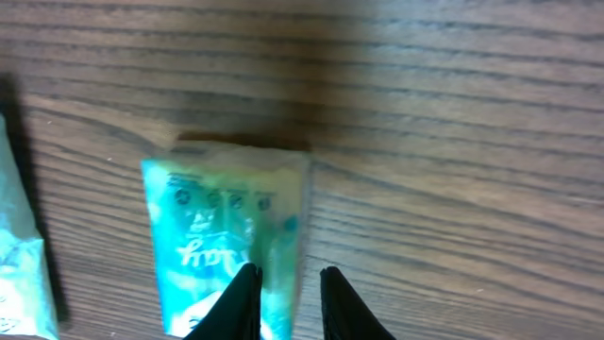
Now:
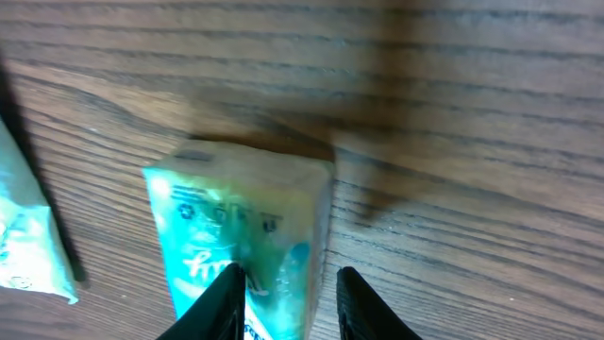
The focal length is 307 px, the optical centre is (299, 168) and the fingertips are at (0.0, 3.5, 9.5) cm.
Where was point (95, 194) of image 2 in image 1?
[98, 223]
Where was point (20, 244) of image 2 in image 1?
[9, 280]
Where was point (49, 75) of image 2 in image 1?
[71, 108]
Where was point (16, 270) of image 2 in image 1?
[1, 311]
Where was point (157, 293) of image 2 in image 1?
[153, 325]
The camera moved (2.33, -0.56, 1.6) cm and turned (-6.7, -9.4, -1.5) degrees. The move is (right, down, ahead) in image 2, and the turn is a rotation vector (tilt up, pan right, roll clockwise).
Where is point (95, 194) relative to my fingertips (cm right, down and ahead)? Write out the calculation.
In image 1: (98, 223)
Lens distortion: small
Corrected for the turn = (98, 223) rotated by (6.7, 9.4, 1.5) degrees = (165, 179)
Disparity in x = 165 - 95 = 70 px
Pixels from centre = 165 - 299 = -134 px
Depth = (focal length * move right - pixels from centre * move ahead) / disparity = (307 * 2.33 - (-134) * 1.6) / 70 = (715.31 - (-214.4)) / 70 = 929.71 / 70 = 13.3 cm
Right of the camera = (x - centre x) * depth / focal length = (95 - 299) * 13.3 / 307 = -8.8 cm
Down from the camera = (y - centre y) * depth / focal length = (194 - 168) * 13.3 / 307 = 1.1 cm
Offset = (right, down, depth) - fingertips = (-8.8, 1.1, 13.3) - (0.0, 3.5, 9.5) = (-8.8, -2.4, 3.8) cm
Between the fingers? no
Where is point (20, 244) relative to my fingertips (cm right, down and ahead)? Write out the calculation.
In image 1: (9, 280)
Lens distortion: small
Corrected for the turn = (9, 280) rotated by (6.7, 9.4, 1.5) degrees = (97, 224)
Disparity in x = 97 - 20 = 77 px
Pixels from centre = 97 - 299 = -202 px
Depth = (focal length * move right - pixels from centre * move ahead) / disparity = (307 * 2.33 - (-202) * 1.6) / 77 = (715.31 - (-323.2)) / 77 = 1038.51 / 77 = 13.5 cm
Right of the camera = (x - centre x) * depth / focal length = (20 - 299) * 13.5 / 307 = -12.3 cm
Down from the camera = (y - centre y) * depth / focal length = (244 - 168) * 13.5 / 307 = 3.3 cm
Offset = (right, down, depth) - fingertips = (-12.3, 3.3, 13.5) - (0.0, 3.5, 9.5) = (-12.3, -0.2, 4.0) cm
Between the fingers? no
